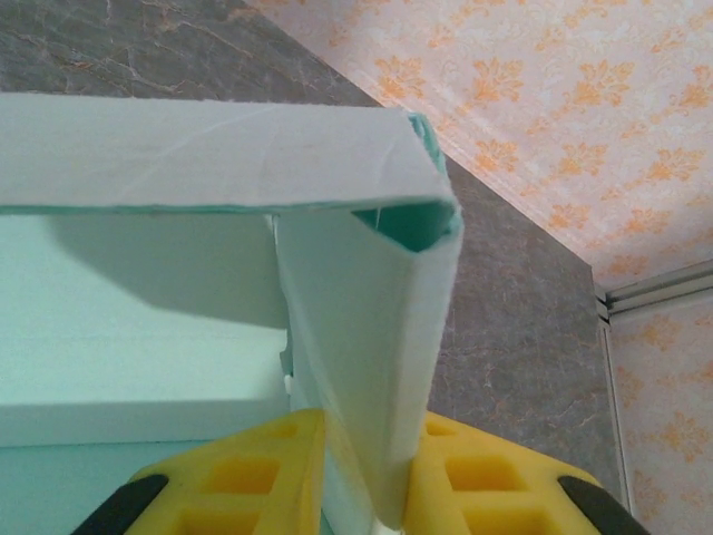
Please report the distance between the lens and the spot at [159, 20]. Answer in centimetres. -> 32.7 centimetres.
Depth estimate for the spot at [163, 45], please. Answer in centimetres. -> 32.2 centimetres.
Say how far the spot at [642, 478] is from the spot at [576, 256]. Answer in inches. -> 11.6 inches.
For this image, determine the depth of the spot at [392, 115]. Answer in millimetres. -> 74 millimetres.
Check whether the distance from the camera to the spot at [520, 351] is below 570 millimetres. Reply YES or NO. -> YES.
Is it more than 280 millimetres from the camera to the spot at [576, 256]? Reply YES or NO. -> YES.
